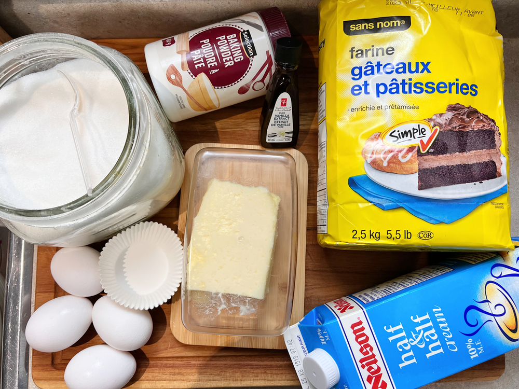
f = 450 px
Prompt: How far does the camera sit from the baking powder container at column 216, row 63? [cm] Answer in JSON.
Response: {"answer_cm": 34.9}

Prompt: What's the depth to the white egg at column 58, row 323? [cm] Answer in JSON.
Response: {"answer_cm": 34.1}

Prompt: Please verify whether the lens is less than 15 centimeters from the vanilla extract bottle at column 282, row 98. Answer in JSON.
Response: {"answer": false}

